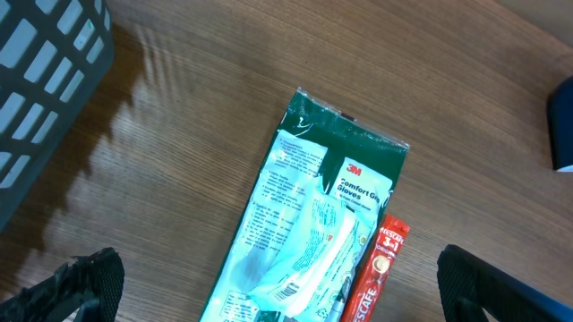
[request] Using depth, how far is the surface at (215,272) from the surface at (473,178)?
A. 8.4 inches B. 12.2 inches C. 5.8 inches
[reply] B.
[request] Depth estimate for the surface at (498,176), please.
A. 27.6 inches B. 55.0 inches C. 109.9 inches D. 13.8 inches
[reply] D.
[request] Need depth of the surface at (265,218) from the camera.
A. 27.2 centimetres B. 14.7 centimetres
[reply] A.
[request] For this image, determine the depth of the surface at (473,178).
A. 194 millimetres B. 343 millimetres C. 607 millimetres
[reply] B.
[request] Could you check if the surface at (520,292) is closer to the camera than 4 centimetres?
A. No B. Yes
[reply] A.
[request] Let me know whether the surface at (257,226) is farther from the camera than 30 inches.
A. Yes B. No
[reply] B.
